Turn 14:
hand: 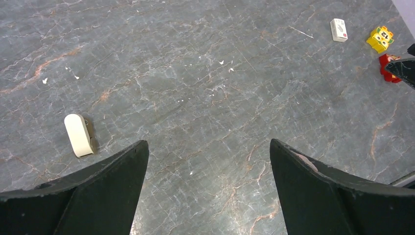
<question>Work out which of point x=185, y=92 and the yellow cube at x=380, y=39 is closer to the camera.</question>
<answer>I'd say point x=185, y=92.</answer>
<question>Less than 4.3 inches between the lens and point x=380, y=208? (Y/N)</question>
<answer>Y</answer>
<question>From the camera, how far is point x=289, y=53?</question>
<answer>Close to 19.0 inches.</answer>
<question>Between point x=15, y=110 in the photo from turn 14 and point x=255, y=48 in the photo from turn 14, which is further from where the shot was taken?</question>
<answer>The more distant is point x=255, y=48 in the photo from turn 14.</answer>
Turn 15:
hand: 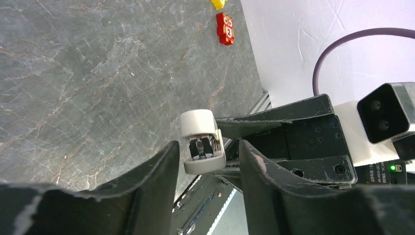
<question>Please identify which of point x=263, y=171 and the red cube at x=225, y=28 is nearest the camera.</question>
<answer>Point x=263, y=171 is closer.</answer>
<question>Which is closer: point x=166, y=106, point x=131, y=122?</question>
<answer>Looks like point x=131, y=122.</answer>
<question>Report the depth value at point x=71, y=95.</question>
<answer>About 9.6 inches.</answer>
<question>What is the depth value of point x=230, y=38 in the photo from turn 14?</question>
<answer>It's 18.0 inches away.</answer>
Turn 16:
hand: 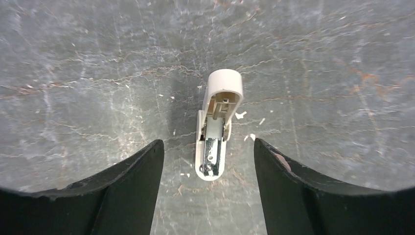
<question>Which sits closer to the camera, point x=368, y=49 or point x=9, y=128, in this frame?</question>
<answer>Pretty sure it's point x=9, y=128.</answer>
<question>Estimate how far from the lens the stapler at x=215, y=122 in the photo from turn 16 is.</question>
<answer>It's roughly 7.0 inches from the lens.</answer>
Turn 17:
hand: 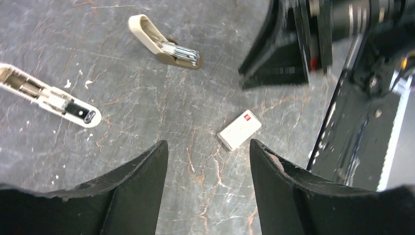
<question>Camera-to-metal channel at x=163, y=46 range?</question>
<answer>I'd say 11.3 inches.</answer>
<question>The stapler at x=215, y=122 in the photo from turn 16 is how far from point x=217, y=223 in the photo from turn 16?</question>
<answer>I'd say 4.3 inches.</answer>
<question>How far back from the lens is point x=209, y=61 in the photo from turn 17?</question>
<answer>Approximately 12.7 inches.</answer>
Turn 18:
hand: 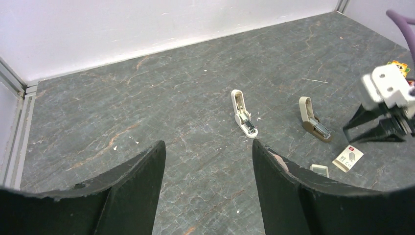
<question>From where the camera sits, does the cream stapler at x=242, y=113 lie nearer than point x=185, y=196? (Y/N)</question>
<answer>N</answer>
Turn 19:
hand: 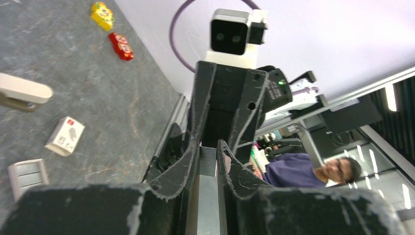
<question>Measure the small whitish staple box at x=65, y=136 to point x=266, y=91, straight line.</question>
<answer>approx 11.8 inches</answer>
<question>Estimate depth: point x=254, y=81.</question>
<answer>Estimated at 8.5 inches.</answer>
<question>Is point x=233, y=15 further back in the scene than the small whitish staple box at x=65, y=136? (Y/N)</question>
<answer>N</answer>
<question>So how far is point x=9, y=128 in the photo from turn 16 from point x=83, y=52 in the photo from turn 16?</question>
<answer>Just about 3.6 inches.</answer>
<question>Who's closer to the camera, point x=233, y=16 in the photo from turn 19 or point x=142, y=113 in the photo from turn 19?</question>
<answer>Point x=233, y=16 in the photo from turn 19 sits closer.</answer>
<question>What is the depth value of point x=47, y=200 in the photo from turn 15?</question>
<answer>Roughly 1.3 inches.</answer>
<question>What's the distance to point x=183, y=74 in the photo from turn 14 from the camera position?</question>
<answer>Its depth is about 16.1 inches.</answer>
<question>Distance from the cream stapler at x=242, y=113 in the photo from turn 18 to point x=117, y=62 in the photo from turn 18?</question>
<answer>Roughly 17.1 inches in a straight line.</answer>
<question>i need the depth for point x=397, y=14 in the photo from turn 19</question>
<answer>25.1 inches or so.</answer>
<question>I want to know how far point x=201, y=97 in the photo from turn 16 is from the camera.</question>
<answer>Around 7.7 inches.</answer>
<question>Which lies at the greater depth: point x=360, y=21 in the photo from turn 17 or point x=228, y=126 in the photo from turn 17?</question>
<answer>Point x=228, y=126 in the photo from turn 17.</answer>
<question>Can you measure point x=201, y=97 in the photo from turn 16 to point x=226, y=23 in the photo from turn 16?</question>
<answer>They're about 2.7 inches apart.</answer>
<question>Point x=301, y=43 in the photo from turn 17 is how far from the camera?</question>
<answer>It's about 7.6 inches away.</answer>
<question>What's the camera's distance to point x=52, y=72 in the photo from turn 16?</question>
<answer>The camera is 7.0 inches from point x=52, y=72 in the photo from turn 16.</answer>
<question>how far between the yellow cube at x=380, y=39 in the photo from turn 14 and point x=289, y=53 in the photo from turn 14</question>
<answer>Estimated: 10.7 inches.</answer>
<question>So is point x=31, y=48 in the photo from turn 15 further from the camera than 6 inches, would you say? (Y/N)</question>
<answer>Y</answer>
